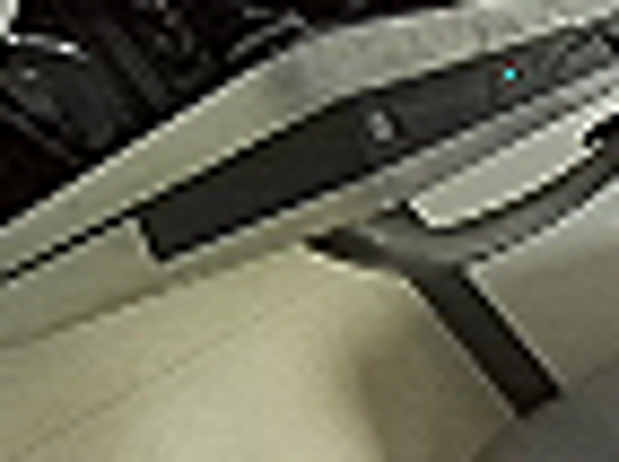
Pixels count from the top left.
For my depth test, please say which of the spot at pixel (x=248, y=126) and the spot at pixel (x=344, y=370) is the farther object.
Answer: the spot at pixel (x=344, y=370)
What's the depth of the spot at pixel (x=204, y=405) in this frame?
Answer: 4.0 feet
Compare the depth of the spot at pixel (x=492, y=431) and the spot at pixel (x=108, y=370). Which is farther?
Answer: the spot at pixel (x=492, y=431)
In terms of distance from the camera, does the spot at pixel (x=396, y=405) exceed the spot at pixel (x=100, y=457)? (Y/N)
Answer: Y
